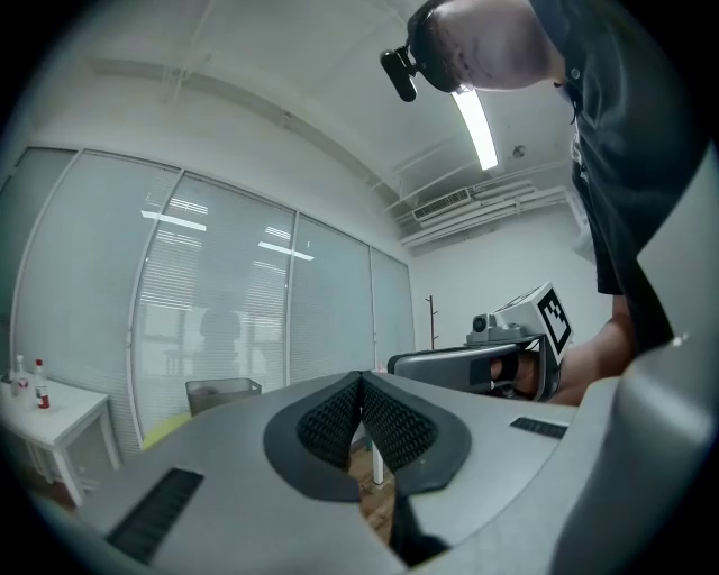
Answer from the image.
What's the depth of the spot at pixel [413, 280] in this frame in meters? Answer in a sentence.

The depth of the spot at pixel [413, 280] is 3.10 m.

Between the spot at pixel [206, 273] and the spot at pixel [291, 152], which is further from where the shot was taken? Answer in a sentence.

Looking at the spot at pixel [291, 152] and the spot at pixel [206, 273], the one further back is the spot at pixel [291, 152].

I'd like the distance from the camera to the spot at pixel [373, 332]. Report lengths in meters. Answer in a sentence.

The spot at pixel [373, 332] is at a depth of 2.05 m.

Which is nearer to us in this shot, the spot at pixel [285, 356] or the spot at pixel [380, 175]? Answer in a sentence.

Of the spot at pixel [285, 356] and the spot at pixel [380, 175], the shallower in depth is the spot at pixel [285, 356].

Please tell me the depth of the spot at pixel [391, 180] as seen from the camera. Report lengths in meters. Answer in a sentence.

The spot at pixel [391, 180] is at a depth of 2.37 m.

